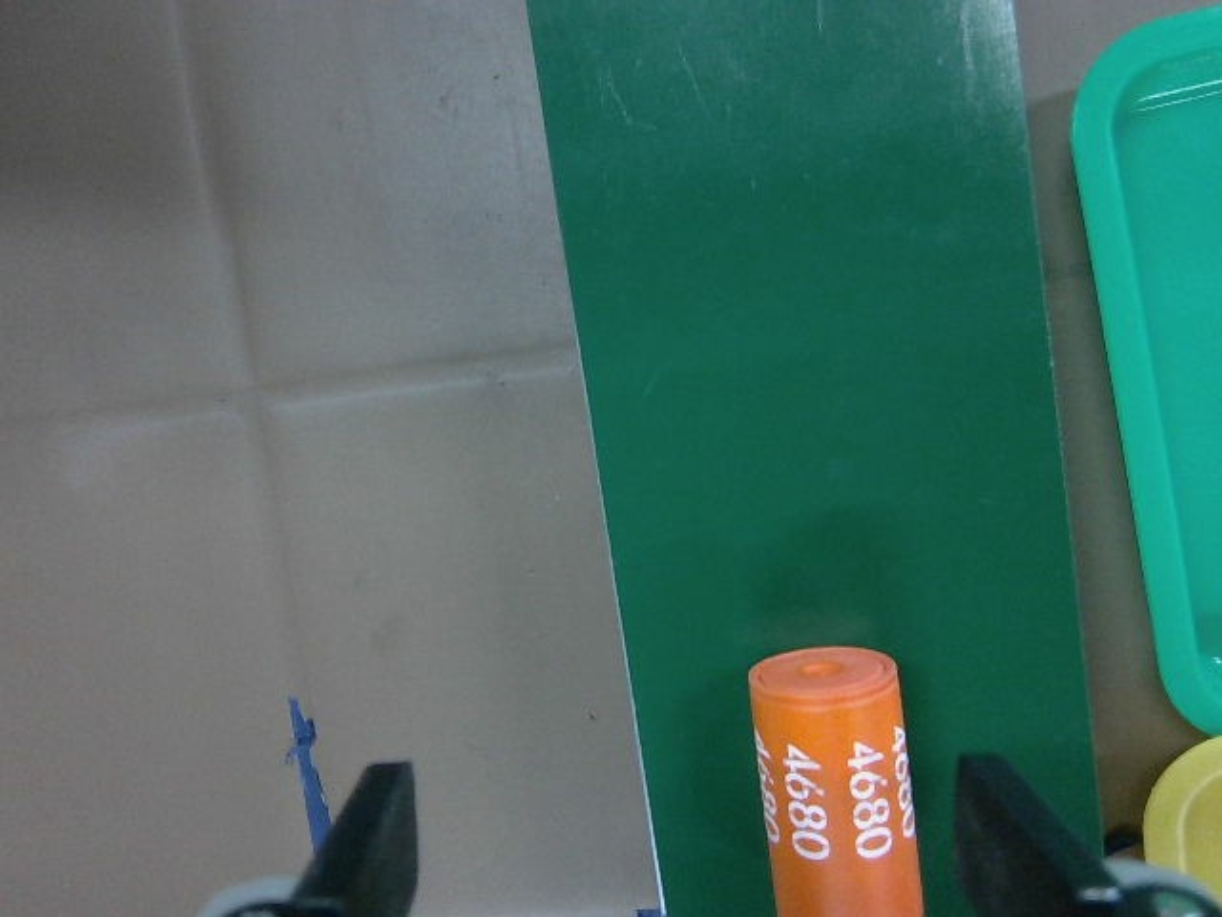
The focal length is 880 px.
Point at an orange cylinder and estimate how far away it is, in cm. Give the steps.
Location: (837, 776)
Endpoints: (762, 793), (910, 777)
Size in the image = sqrt((910 - 762)^2 + (793 - 777)^2) = 149 px
True size: about 4.0 cm
Distance = focal length * true size / size in the image = 880 * 4.0 / 149 = 23.6 cm
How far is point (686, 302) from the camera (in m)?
0.29
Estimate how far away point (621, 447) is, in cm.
29.3
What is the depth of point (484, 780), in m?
0.39
